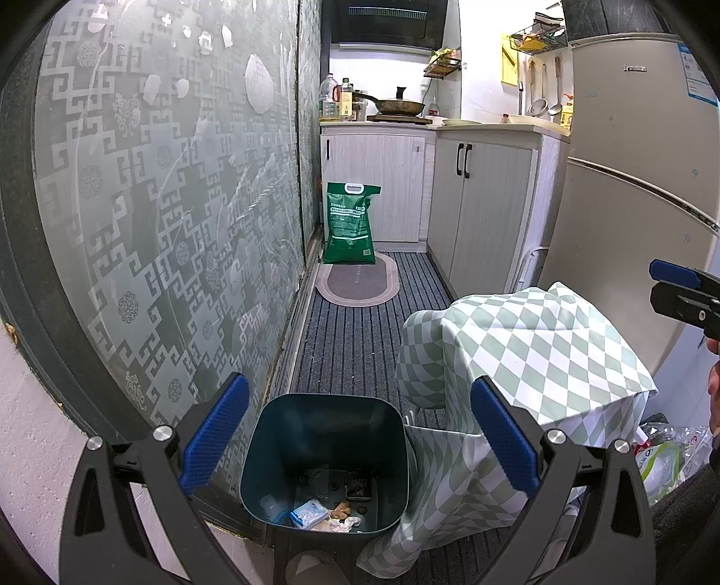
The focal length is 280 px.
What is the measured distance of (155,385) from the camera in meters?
0.220

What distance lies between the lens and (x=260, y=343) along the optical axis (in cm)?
57.3

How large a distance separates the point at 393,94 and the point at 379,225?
0.931 metres

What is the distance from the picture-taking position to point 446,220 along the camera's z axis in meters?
1.172

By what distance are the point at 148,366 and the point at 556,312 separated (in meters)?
0.511

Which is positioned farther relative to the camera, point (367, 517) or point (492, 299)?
point (367, 517)

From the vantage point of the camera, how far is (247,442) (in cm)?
44.7

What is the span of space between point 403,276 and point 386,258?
20.5 cm

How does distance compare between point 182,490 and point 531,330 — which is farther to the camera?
point 531,330

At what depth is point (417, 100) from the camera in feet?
4.756

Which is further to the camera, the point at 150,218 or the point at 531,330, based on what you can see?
the point at 531,330

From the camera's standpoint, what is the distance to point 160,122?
0.627 ft

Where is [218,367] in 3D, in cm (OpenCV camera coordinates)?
(-21.0, 10.3, 37.0)

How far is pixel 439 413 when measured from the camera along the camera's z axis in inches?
27.04

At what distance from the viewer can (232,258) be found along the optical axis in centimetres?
42.6

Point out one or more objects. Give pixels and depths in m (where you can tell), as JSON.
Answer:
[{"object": "dark teal trash bin", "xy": [324, 455], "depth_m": 0.512}, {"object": "dark packet", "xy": [359, 486], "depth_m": 0.509}, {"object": "green sack", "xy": [351, 223], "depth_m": 1.353}, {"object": "fridge", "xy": [630, 180]}, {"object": "patterned glass sliding door", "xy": [157, 216]}, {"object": "blue wrapper", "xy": [308, 513], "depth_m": 0.436}]

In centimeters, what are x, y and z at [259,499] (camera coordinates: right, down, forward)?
(-14.7, 30.1, 31.5)

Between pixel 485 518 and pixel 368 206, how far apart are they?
54.23 inches
